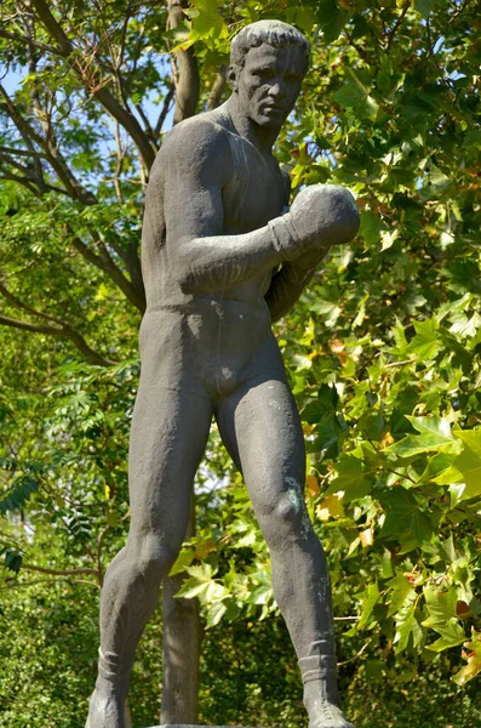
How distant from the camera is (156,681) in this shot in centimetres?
1448

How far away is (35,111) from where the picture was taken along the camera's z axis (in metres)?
12.1

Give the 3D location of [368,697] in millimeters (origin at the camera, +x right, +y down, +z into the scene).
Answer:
(1293, 3348, 13438)

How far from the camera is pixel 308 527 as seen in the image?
4.63m

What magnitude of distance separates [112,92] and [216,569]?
19.7 ft

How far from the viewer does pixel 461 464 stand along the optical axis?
192 inches

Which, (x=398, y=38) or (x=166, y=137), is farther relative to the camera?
(x=398, y=38)

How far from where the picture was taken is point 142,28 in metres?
13.4

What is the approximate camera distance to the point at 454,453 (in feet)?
18.1

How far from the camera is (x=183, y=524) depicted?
4.78m

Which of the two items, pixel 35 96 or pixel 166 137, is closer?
pixel 166 137

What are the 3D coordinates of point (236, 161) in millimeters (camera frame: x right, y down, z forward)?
(-13, -737, 4875)

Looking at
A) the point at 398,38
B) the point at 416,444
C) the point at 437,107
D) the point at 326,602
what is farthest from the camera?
the point at 398,38

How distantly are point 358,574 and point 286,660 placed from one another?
442 cm

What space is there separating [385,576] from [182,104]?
4780mm

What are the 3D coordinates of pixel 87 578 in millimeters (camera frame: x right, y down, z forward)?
(-1732, 2427, 15148)

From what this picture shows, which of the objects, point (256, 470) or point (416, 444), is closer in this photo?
point (256, 470)

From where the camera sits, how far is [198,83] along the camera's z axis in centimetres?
1113

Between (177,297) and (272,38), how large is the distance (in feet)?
3.28

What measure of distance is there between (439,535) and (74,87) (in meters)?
5.02

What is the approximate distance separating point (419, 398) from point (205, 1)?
2563 mm

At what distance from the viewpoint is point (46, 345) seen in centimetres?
1759

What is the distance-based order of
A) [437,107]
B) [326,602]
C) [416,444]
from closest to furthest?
[326,602] → [416,444] → [437,107]
